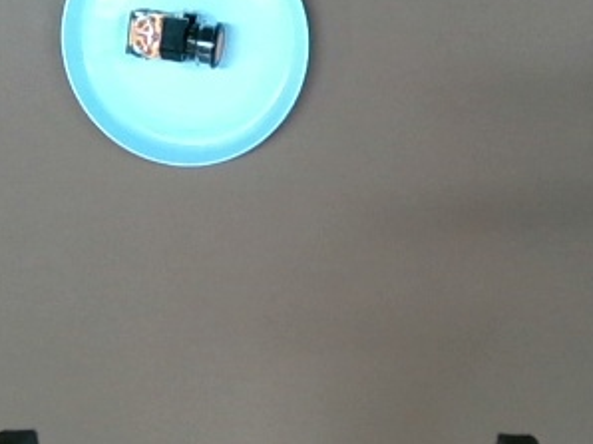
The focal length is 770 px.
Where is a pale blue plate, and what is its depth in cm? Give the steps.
Pixel: (188, 116)
Endpoints: (62, 40), (307, 40)
Apparent size = 307 - 62 = 245 px
Actual size ~ 18.3 cm
Distance from the camera = focal length * actual size / apparent size = 770 * 18.3 / 245 = 57.5 cm
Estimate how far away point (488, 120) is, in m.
0.600
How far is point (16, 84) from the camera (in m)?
0.602
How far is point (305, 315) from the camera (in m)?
0.639
